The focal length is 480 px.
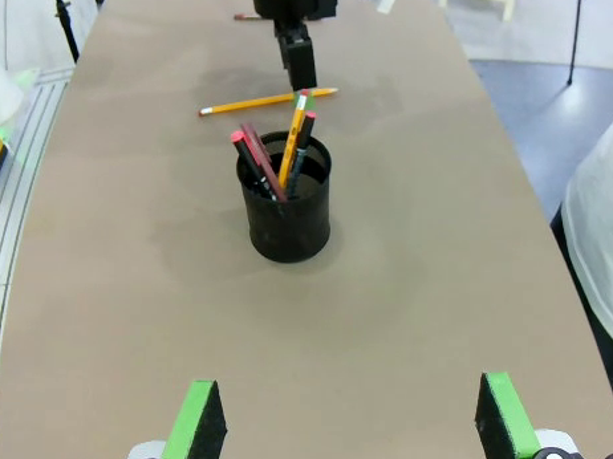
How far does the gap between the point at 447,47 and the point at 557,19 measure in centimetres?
246.9

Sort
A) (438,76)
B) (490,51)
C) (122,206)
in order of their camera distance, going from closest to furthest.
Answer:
(122,206) < (438,76) < (490,51)

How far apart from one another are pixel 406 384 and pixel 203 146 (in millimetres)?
358

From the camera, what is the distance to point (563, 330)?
1.372 feet

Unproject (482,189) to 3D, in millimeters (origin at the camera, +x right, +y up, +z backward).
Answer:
(199, 48, -522)

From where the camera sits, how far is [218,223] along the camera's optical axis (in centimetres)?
50.2

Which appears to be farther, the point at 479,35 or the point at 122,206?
the point at 479,35

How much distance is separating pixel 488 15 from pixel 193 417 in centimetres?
287.6

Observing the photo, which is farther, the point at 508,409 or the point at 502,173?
the point at 502,173

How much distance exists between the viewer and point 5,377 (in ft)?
1.326

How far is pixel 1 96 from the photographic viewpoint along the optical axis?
2.558ft

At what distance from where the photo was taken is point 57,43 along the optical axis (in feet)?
5.815

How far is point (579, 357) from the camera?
0.401 m

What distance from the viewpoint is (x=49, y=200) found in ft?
1.736

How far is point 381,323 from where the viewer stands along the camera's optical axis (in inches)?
17.06

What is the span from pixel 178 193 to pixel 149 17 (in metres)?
0.422

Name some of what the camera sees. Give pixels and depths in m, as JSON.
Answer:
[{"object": "pen holder", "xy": [291, 206], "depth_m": 0.406}]

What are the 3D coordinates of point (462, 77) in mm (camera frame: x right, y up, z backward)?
(218, 219, -639)
